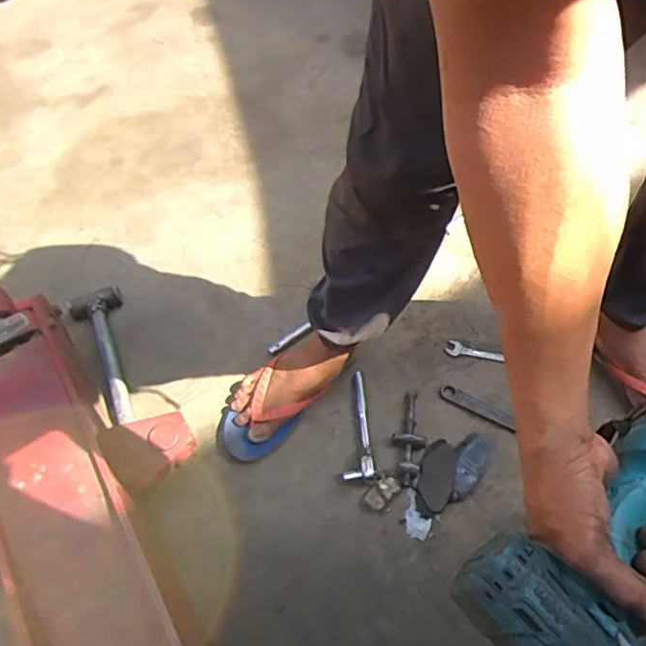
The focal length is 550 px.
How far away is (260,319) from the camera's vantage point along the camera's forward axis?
0.990 m

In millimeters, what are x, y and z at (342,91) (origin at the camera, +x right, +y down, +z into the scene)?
(46, -538, 1282)

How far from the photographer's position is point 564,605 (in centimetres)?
32.6

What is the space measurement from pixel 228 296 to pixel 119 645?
0.565 m

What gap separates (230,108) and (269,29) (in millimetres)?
303

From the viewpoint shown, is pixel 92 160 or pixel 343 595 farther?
pixel 92 160

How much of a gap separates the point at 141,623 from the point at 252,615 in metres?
0.168

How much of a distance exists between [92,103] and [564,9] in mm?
1282

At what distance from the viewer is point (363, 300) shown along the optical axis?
74.7 centimetres

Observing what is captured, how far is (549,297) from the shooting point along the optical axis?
320mm

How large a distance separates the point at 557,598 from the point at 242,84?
1.284 m

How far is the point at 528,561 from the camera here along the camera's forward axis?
33.8 cm

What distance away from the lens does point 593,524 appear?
345 millimetres

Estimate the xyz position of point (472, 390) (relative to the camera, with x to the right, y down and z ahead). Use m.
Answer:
(0.244, 0.110, 0.903)

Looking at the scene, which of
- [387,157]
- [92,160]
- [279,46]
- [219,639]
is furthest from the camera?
[279,46]

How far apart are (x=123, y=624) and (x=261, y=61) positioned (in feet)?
4.057

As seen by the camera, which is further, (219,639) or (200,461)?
(200,461)

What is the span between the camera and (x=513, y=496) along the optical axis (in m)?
0.832

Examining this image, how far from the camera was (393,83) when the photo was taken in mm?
521

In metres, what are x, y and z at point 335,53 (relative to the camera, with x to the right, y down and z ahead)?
(0.032, -0.668, 1.364)

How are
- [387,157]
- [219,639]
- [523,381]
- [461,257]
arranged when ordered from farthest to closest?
[461,257], [219,639], [387,157], [523,381]

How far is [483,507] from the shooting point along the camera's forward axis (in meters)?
0.821
